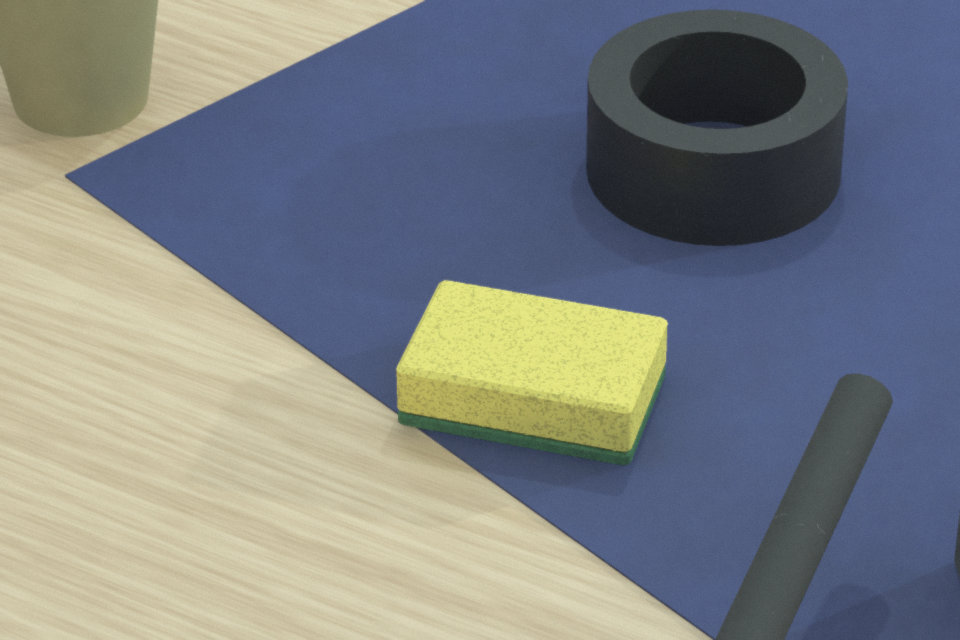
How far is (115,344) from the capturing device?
51.69 inches

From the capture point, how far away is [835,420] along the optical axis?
1.160 metres

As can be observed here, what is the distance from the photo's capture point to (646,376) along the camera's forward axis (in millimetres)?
1250

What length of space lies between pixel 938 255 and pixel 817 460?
0.233 meters

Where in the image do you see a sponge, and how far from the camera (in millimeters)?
(532,372), 1248 millimeters

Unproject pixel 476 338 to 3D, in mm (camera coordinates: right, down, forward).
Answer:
(-1, 7, 1265)

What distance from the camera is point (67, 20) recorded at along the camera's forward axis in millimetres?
1382

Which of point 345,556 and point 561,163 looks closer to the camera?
point 345,556

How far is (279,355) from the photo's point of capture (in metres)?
1.307

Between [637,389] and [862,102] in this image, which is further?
[862,102]

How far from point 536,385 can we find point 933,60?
332mm

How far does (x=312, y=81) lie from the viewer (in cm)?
146.4

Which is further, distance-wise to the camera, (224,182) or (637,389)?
(224,182)

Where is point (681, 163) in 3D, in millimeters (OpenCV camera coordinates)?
(84, -66, 1339)

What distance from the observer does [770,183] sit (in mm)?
1346

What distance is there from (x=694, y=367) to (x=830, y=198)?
0.129 meters

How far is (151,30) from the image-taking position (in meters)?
1.422

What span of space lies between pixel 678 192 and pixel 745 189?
0.028 metres
